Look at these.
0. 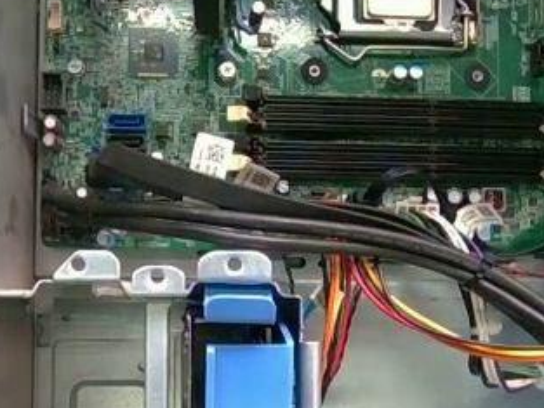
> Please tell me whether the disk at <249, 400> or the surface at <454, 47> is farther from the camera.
surface at <454, 47>
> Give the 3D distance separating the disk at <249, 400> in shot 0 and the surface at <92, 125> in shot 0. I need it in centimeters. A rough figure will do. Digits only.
18
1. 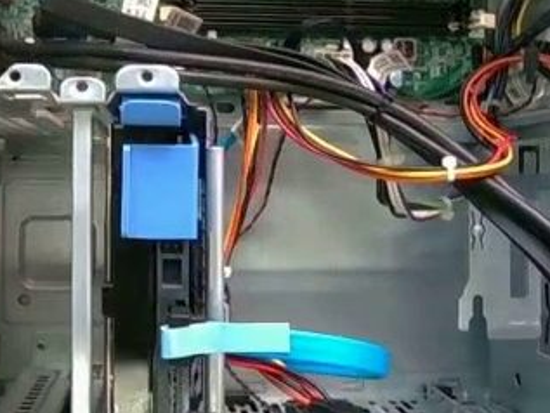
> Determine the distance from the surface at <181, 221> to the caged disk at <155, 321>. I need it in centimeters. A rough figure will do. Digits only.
3
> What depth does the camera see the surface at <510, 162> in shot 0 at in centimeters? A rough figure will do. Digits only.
31
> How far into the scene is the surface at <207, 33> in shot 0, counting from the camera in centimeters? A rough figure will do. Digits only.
30
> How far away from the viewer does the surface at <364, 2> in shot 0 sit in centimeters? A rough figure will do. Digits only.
32
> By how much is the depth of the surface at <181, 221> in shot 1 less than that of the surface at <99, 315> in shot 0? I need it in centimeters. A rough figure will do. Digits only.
11
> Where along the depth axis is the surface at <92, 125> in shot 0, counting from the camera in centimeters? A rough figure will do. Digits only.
30
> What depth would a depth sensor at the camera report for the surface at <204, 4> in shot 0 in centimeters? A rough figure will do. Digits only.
27
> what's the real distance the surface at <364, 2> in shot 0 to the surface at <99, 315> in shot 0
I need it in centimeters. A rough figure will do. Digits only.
18
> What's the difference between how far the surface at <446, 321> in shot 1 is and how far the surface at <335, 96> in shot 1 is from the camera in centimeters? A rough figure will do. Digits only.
9
